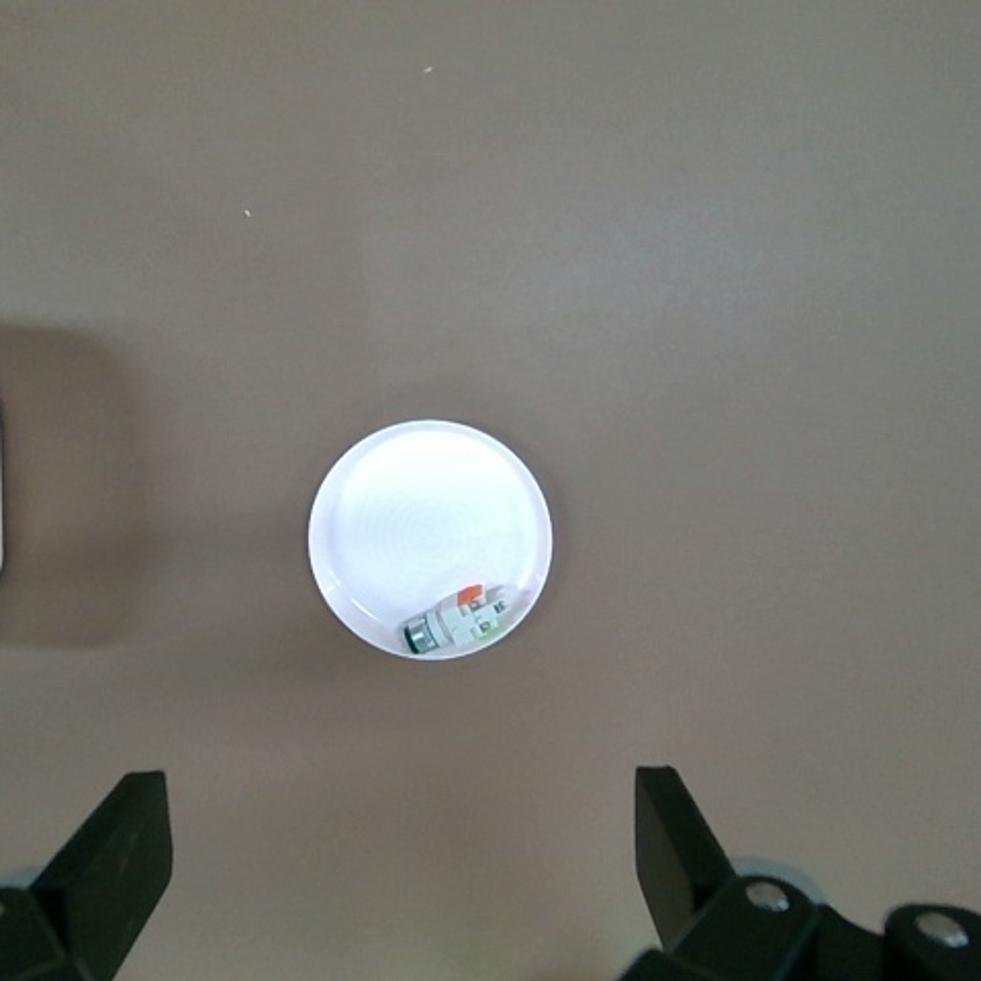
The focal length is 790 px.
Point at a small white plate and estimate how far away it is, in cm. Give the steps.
Position in the image: (430, 511)
Opposite edges: (309, 540), (550, 540)
Size in the image = 550 - 309 = 241 px
True size: about 18.3 cm
Distance = focal length * true size / size in the image = 790 * 18.3 / 241 = 60.0 cm
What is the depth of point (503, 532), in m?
0.60
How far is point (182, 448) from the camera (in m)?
0.61
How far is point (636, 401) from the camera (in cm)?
59.5
